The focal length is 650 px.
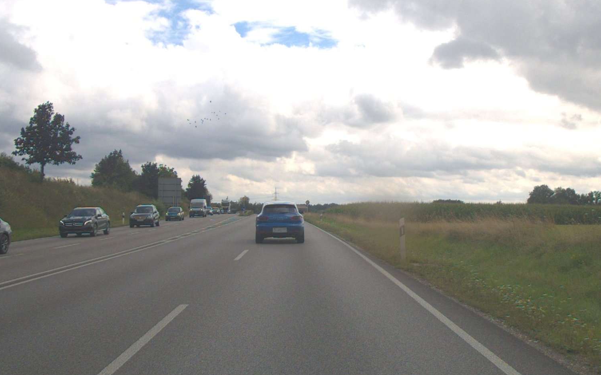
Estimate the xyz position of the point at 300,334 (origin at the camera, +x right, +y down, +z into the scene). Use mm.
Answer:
(-2, 1586, 7299)

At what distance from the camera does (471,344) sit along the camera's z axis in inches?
264

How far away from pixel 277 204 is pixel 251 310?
52.2 feet

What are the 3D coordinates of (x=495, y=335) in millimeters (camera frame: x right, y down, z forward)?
(2187, 1583, 7164)

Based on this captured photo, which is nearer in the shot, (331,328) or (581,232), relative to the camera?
(331,328)

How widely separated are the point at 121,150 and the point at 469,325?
7545cm

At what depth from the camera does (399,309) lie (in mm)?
8901

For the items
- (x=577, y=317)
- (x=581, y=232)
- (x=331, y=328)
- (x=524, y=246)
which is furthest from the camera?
(x=524, y=246)

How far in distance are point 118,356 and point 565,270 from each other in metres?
9.23

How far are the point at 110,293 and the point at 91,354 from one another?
15.8 feet

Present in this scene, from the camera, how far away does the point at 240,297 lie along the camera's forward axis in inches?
403

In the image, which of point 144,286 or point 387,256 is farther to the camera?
point 387,256

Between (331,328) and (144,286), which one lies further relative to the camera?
(144,286)

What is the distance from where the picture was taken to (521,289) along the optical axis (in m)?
11.3

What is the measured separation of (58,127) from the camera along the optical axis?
57.6 metres

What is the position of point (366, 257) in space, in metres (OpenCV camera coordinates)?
(1.78, 1.81, 17.40)

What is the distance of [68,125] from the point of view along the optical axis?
58.7 m

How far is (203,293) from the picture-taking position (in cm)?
1078

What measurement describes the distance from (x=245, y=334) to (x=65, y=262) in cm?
1236

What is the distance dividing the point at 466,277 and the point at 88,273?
8.34 metres

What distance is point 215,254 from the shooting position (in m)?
19.5

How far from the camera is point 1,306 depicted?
387 inches

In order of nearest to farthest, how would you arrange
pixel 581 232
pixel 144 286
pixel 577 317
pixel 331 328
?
1. pixel 331 328
2. pixel 577 317
3. pixel 144 286
4. pixel 581 232
